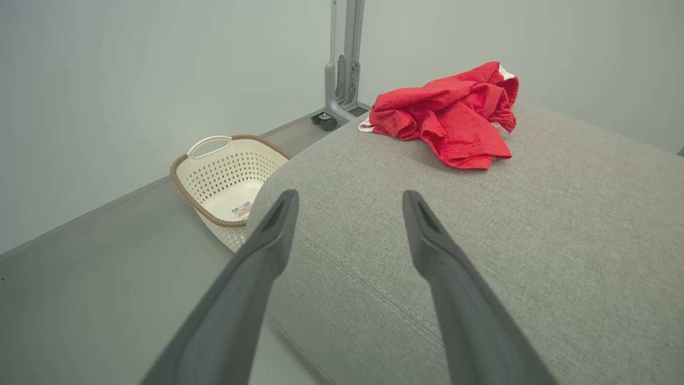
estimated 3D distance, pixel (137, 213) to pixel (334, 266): 21.6 inches.
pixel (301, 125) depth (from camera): 35.4 inches.
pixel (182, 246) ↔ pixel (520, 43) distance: 34.5 inches.
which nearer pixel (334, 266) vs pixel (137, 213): Pixel (334, 266).
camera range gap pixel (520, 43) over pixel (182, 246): 4.3 inches.
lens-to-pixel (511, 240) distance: 8.4 inches.
